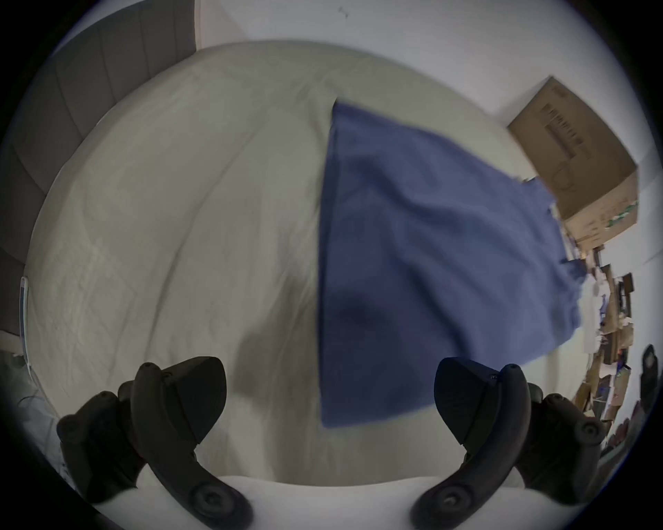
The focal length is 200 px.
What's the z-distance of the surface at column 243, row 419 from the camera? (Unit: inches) 3.5 inches.
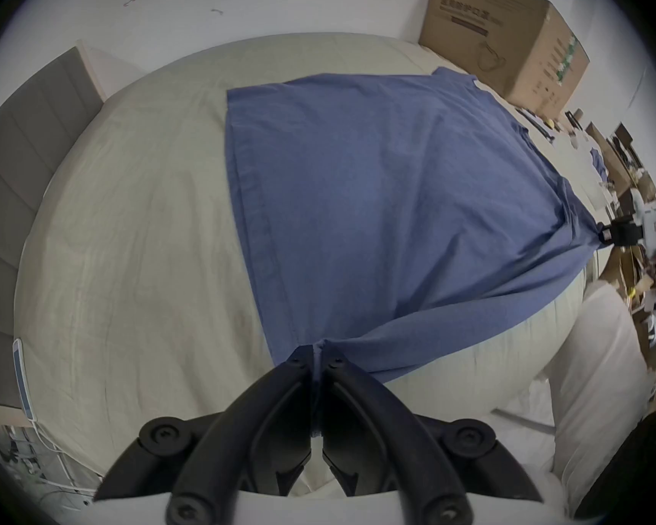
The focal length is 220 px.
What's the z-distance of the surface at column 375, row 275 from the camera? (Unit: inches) 6.6 inches.
